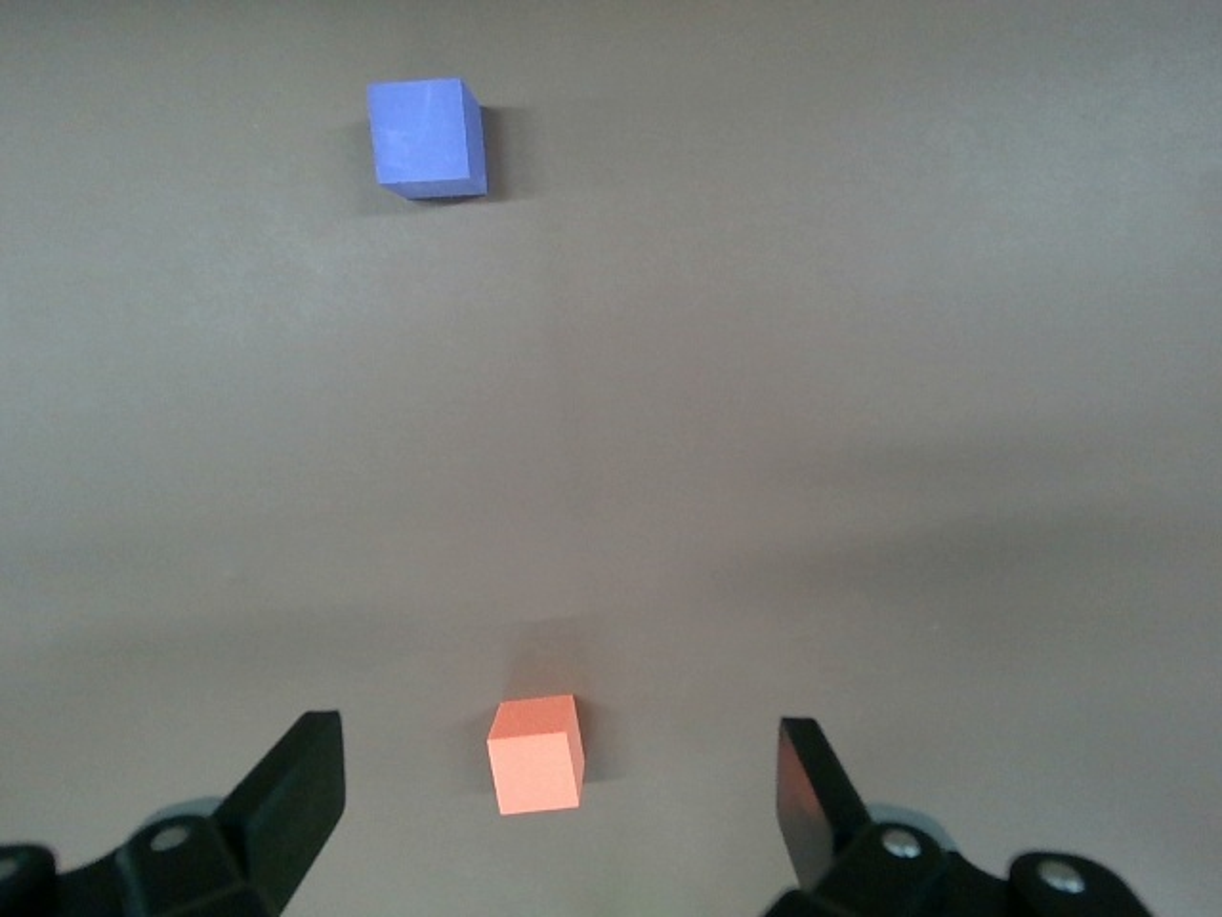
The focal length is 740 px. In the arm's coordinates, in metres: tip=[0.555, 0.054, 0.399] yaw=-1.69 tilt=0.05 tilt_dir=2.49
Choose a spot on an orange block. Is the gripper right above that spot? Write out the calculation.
Orange block: at (537, 755)
Where the gripper would land: (610, 454)
Error right in the image ≈ -0.056 m
Error up in the image ≈ -0.217 m
Image right, in the arm's axes = (cos(yaw), sin(yaw)) = (cos(-1.69), sin(-1.69)) = (-0.119, -0.993)
Image up, in the arm's axes = (-sin(yaw), cos(yaw)) = (0.993, -0.119)
Move = error right · image right + error up · image up = -0.056 · (-0.119, -0.993) + (-0.217) · (0.993, -0.119) = (-0.209, 0.081) m
Goal = tip + move = (0.555, 0.054) + (-0.209, 0.081) = (0.346, 0.135) m
Distance to move = √((-0.209)² + 0.081²) = 0.224 m
Lined up (within 0.02 m)? 0.224 ≥ 0.02, so no
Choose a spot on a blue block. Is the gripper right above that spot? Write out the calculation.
Blue block: at (426, 125)
Where the gripper would land: (610, 454)
Error right in the image ≈ -0.110 m
Error up in the image ≈ 0.218 m
Image right, in the arm's axes = (cos(yaw), sin(yaw)) = (cos(-1.69), sin(-1.69)) = (-0.119, -0.993)
Image up, in the arm's axes = (-sin(yaw), cos(yaw)) = (0.993, -0.119)
Move = error right · image right + error up · image up = -0.110 · (-0.119, -0.993) + 0.218 · (0.993, -0.119) = (0.230, 0.083) m
Goal = tip + move = (0.555, 0.054) + (0.230, 0.083) = (0.785, 0.137) m
Distance to move = √(0.230² + 0.083²) = 0.245 m
Lined up (within 0.02 m)? 0.245 ≥ 0.02, so no
